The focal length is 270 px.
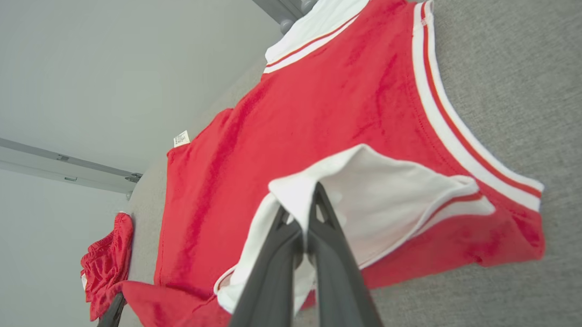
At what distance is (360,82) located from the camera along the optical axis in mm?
217

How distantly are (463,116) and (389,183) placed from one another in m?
0.085

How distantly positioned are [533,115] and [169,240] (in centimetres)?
40.2

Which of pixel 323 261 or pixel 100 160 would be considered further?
pixel 100 160

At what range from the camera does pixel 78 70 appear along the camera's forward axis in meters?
0.693

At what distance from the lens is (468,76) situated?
169 millimetres

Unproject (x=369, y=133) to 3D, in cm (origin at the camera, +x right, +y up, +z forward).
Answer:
(5.9, 2.2, 19.8)

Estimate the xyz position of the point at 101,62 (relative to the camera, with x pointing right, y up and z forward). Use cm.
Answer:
(-48.9, 26.1, 68.0)

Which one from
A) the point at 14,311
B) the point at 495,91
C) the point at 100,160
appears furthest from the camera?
the point at 100,160

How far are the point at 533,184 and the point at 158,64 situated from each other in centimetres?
79.0

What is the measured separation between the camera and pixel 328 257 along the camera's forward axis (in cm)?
6.9

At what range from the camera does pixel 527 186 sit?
0.432 feet

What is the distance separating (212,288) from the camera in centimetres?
27.9

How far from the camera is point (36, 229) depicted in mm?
850

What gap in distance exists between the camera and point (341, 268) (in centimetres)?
6.5

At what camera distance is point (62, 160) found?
0.994 meters

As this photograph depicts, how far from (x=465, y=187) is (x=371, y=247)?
0.057 metres

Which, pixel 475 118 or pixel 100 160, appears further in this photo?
pixel 100 160

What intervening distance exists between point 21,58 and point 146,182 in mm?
476

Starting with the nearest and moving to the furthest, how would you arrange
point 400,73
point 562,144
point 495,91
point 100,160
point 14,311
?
1. point 562,144
2. point 495,91
3. point 400,73
4. point 14,311
5. point 100,160

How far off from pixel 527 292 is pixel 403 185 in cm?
8.0

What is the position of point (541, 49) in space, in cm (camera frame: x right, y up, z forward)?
(14.5, 6.6, 14.5)

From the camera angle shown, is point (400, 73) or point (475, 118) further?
point (400, 73)
